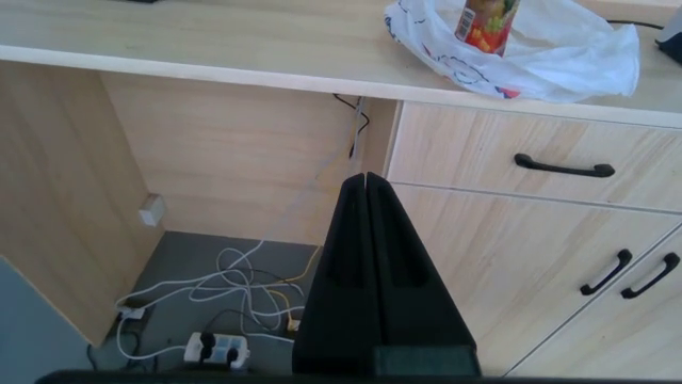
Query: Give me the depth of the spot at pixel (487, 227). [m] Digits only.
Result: 0.561
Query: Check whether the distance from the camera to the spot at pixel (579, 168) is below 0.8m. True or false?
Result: True.
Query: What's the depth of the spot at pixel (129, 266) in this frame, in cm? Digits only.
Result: 115.5
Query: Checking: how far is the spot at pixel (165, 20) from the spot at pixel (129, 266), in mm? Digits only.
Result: 939
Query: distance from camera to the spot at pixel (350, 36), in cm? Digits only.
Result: 50.0
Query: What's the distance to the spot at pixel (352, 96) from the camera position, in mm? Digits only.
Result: 906
